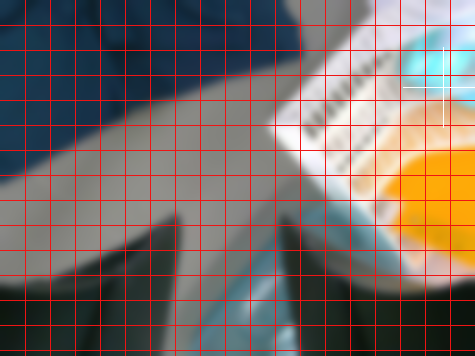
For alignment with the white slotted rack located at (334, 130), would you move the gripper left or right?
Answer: right
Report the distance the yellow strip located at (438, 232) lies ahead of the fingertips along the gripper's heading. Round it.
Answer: ~11cm
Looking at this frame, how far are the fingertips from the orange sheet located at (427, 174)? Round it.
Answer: ~39cm
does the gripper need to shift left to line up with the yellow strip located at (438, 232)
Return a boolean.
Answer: false
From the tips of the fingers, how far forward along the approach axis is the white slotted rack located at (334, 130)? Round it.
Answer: ~28cm
